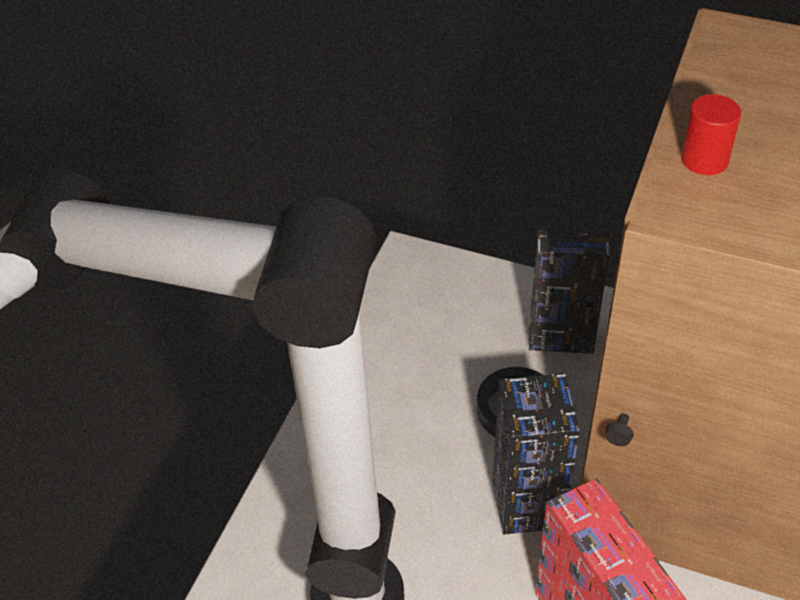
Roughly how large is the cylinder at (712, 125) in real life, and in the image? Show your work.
Actual size ≈ 6.8 cm
Edge pixels: (700, 174), (720, 95)
Size in pixels = √((720 − 700)² + (174 − 95)²) = 81 px
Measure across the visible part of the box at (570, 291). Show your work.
Actual size ≈ 8.5 cm
Edge pixels: (533, 288), (602, 294)
Size in pixels = √((602 − 533)² + (294 − 288)²) = 69 px
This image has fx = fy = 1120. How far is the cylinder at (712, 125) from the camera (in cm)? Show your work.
Distance from the camera = focal length × actual size / size in pixels = 1120 × 6.8 / 81 = 94.0 cm
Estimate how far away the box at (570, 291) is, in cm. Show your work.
Distance from the camera = focal length × actual size / size in pixels = 1120 × 8.5 / 69 = 138.0 cm
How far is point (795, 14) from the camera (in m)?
3.240
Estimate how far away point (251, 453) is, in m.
2.269
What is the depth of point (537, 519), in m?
1.270
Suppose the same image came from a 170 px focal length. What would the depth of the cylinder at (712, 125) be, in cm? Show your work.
Distance from the camera = focal length × actual size / size in pixels = 170 × 6.8 / 81 = 14.3 cm
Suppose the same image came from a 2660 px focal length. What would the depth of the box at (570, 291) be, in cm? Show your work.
Distance from the camera = focal length × actual size / size in pixels = 2660 × 8.5 / 69 = 327.7 cm
